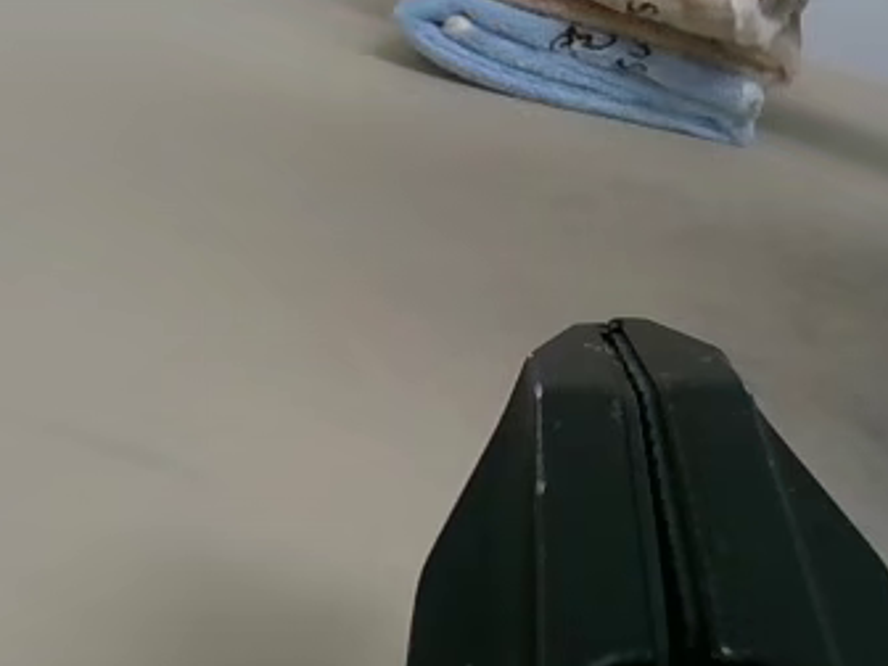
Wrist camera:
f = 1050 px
- Give me a length estimate for the towel at <519, 54>. Reply in plain English.
- It's 6.1 in long.
- Looking at the towel at <519, 54>, how wide is it? Reply in plain English.
- I'd say 1.3 in.
- How far away from the viewer does the towel at <519, 54> sit? Reply in plain English.
- Around 16.9 in.
